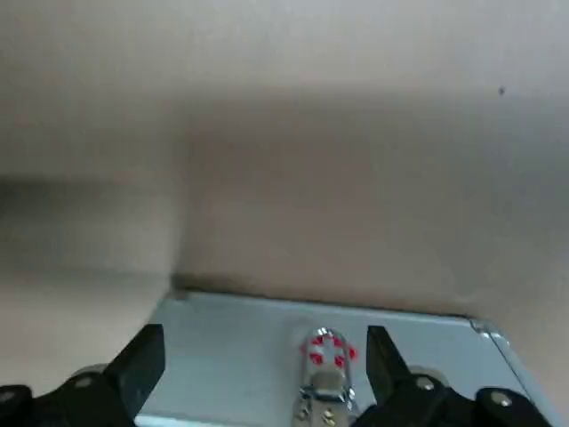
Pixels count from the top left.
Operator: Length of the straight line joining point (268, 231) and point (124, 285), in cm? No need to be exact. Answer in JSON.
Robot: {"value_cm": 13}
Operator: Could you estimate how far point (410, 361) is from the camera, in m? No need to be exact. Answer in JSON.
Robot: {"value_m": 0.21}
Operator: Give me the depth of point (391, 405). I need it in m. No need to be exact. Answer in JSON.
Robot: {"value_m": 0.08}
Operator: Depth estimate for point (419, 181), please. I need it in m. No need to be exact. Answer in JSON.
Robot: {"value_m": 0.22}
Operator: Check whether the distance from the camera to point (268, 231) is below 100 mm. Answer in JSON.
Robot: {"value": false}
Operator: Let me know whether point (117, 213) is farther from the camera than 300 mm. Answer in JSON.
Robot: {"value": false}
